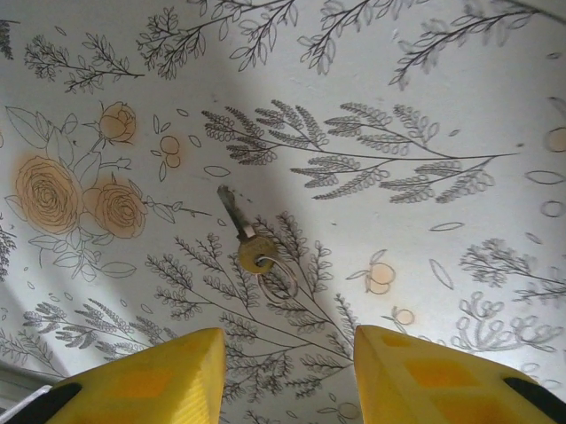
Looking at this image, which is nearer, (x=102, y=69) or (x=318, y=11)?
(x=318, y=11)

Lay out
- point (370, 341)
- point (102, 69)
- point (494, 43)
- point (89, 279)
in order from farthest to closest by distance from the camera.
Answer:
point (89, 279) > point (102, 69) > point (494, 43) > point (370, 341)

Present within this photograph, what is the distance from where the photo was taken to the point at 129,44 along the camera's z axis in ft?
0.45

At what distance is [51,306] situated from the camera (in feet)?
0.62

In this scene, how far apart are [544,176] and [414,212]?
42 millimetres

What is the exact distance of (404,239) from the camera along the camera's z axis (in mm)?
129

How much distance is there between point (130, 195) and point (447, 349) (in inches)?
5.42

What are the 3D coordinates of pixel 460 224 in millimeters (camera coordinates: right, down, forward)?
(63, 5, 122)

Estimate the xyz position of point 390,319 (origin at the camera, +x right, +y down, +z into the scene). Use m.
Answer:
(0.043, 0.043, 0.138)

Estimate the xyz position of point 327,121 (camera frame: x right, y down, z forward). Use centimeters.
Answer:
(1.6, -3.3, 12.5)

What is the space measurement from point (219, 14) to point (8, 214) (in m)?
0.15

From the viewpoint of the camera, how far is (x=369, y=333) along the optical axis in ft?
0.27

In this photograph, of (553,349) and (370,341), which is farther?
(553,349)

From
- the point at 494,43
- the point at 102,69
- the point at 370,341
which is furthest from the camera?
the point at 102,69

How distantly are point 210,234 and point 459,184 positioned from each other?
0.10 meters

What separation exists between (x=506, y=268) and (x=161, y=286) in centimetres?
14.5

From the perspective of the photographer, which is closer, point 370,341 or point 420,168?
point 370,341

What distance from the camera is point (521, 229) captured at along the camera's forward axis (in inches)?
4.62

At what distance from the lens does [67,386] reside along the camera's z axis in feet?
0.21

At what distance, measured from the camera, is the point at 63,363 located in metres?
0.20

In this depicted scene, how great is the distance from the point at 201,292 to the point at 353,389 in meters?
0.08

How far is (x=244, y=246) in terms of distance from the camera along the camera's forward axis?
14.2 centimetres

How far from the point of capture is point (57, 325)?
0.19 meters
